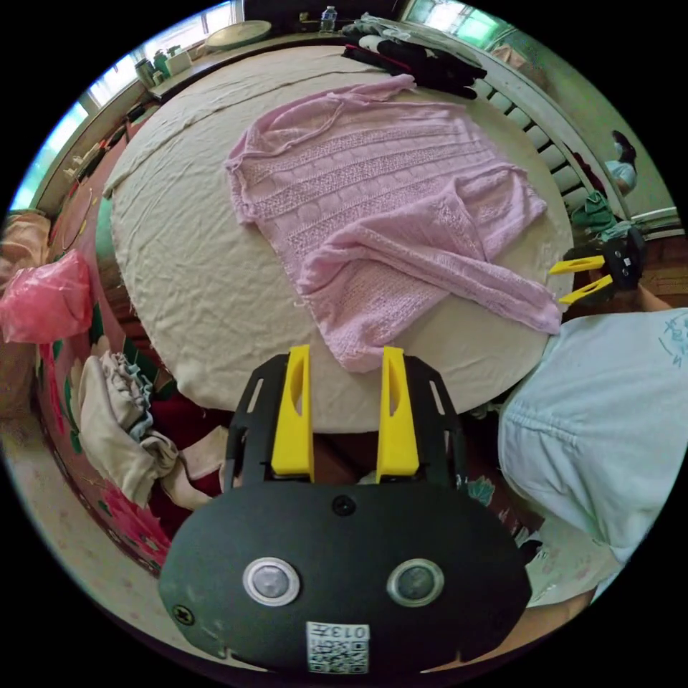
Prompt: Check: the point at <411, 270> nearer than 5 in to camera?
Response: No.

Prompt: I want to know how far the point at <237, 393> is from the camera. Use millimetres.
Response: 207 mm.

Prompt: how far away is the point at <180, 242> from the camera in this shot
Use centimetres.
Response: 18.6 cm.

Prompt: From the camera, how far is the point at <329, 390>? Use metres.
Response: 0.223 m.

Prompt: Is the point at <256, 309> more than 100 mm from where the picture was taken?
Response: Yes.

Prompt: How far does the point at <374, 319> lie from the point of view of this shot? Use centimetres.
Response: 22.0 cm.

